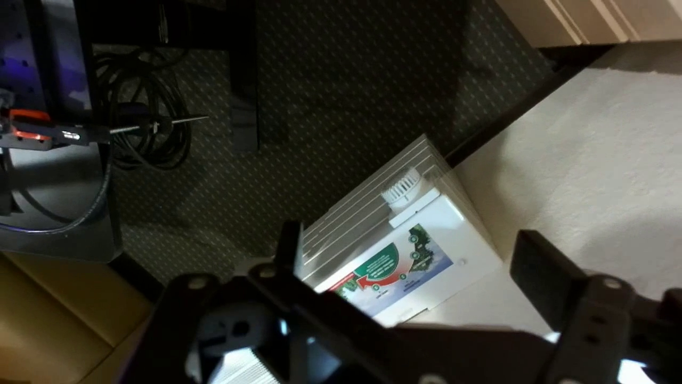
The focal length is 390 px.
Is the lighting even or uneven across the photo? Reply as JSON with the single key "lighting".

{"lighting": "uneven"}

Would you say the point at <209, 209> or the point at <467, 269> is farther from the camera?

The point at <209, 209>

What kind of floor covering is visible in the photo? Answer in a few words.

Dark, dotted carpet

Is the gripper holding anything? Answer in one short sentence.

No, nothing can be seen held between the gripper's fingers.

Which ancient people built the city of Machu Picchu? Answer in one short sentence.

The Inca built Machu Picchu.

